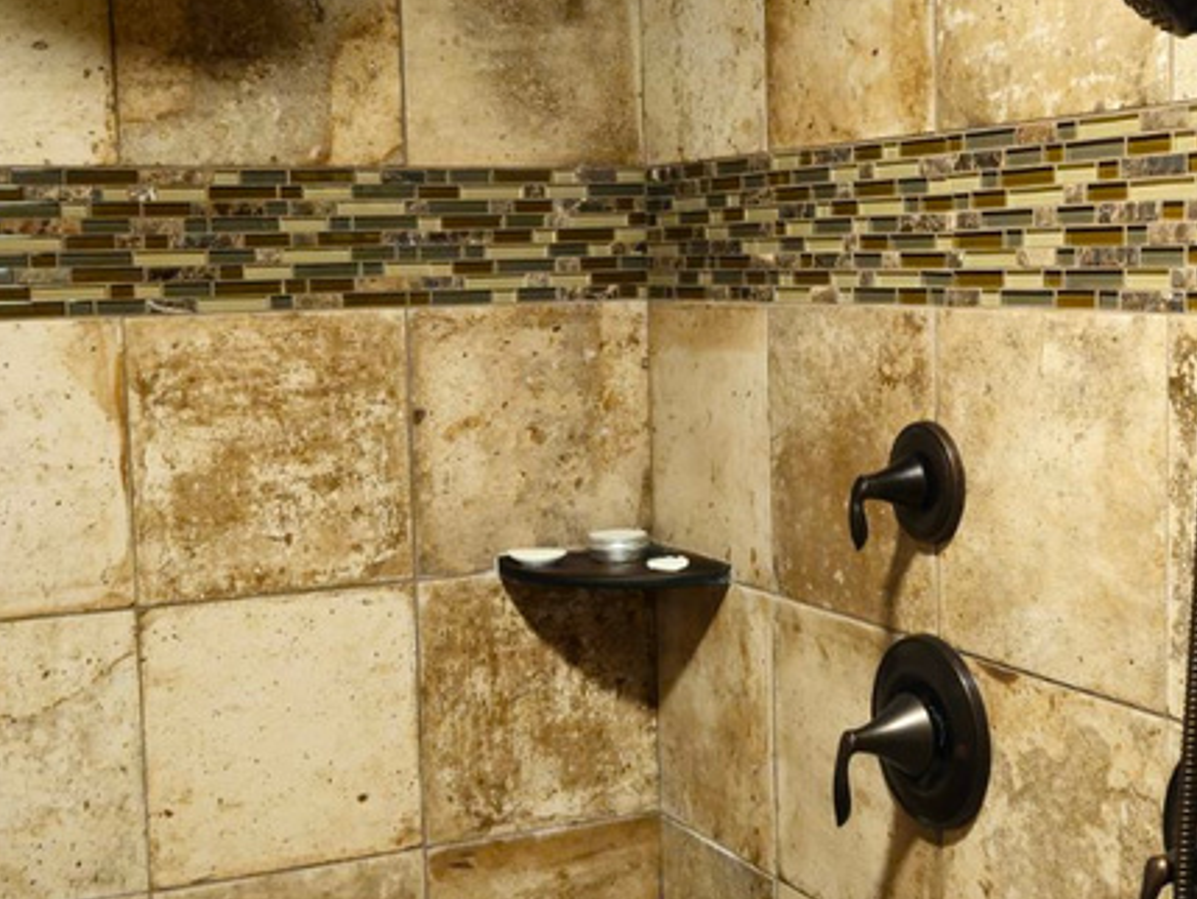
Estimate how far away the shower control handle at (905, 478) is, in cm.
158.2
